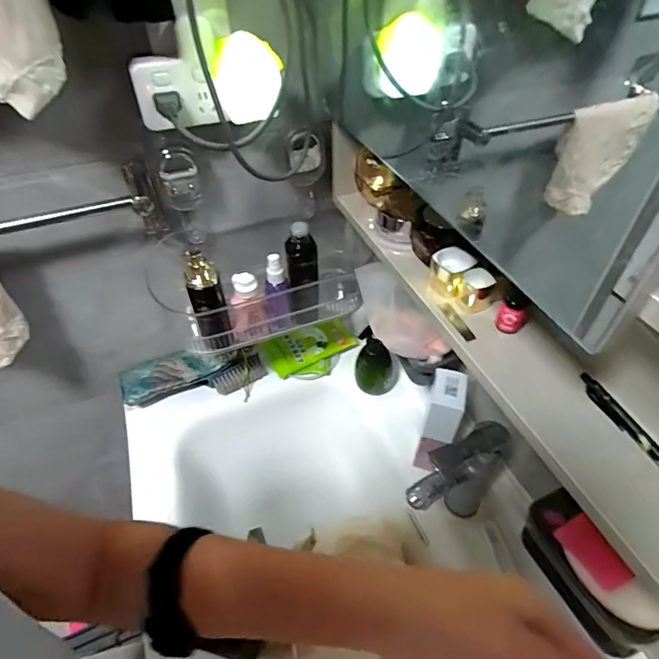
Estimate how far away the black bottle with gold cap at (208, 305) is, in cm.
56.2
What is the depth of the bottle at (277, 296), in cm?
58.8
